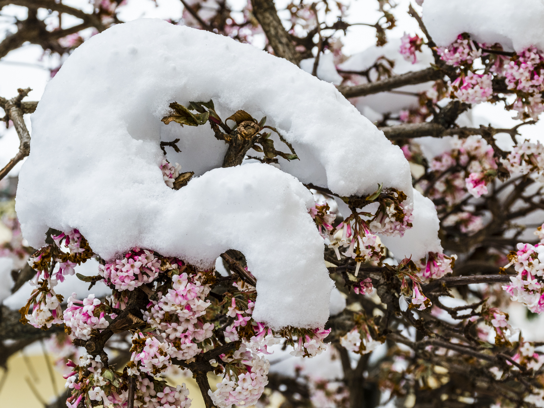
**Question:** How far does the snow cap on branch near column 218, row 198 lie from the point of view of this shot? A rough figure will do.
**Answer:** approximately 16 in

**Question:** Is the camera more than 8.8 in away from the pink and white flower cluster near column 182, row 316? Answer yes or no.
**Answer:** yes

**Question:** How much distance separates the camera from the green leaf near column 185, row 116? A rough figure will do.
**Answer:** approximately 17 in

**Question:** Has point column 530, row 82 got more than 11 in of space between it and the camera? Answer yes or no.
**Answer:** yes

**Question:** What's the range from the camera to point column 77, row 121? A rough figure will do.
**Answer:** approximately 17 in

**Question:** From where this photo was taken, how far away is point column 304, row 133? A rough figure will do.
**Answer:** approximately 17 in

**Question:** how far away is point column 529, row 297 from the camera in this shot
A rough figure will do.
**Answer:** approximately 19 in

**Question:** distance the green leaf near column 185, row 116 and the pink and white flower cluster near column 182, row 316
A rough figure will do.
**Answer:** approximately 6 in

